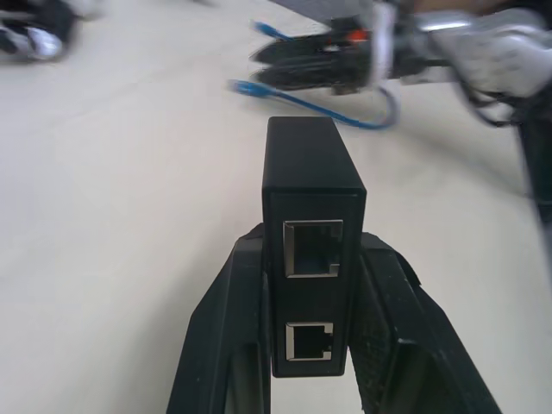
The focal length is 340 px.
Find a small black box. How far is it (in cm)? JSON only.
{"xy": [311, 251], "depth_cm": 7.1}
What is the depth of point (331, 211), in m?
0.068
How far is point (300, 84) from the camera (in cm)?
32.1
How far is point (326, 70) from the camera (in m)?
0.308
